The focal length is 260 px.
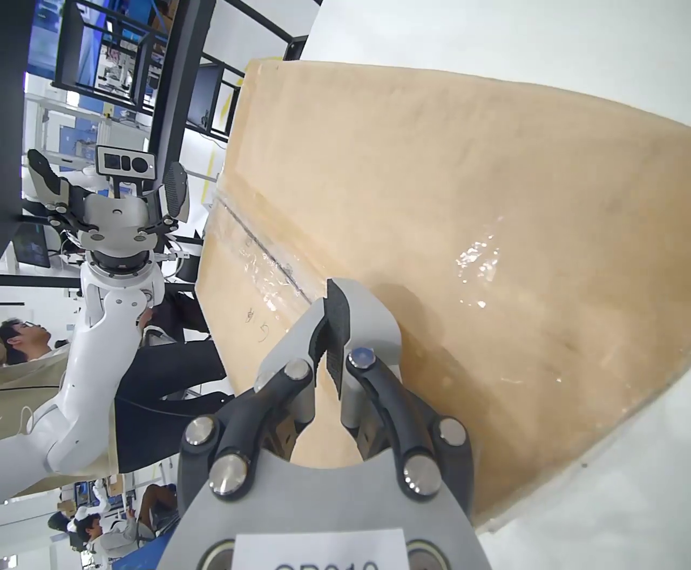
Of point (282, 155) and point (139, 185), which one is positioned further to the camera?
point (139, 185)

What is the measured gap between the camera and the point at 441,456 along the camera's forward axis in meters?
0.06

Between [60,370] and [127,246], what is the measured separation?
647mm

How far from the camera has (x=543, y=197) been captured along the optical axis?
72 mm

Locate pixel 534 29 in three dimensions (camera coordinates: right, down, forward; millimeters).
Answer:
(171, -225, 198)

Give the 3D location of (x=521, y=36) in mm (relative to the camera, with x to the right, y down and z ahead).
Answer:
(164, -225, 206)

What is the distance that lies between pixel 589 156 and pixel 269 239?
6.57 inches

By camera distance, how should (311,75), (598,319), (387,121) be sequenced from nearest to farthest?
(598,319)
(387,121)
(311,75)

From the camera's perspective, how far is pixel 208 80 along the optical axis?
1071 millimetres

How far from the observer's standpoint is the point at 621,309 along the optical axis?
0.196 ft

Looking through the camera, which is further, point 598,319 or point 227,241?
point 227,241

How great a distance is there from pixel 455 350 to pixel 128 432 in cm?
83.9

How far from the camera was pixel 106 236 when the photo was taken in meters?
0.26

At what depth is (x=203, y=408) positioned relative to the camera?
0.79 m

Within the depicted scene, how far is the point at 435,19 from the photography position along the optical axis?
267 millimetres

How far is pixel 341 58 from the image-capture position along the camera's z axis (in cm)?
37.7

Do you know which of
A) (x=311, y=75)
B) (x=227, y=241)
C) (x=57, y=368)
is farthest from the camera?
(x=57, y=368)

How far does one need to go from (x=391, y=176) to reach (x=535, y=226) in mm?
60

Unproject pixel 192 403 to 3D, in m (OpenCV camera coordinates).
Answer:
(-0.437, 0.349, 0.780)

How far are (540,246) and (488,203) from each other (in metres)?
0.02

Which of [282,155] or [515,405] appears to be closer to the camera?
[515,405]

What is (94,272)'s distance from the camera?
30.9 cm

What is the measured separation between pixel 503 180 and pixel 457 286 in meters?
0.04
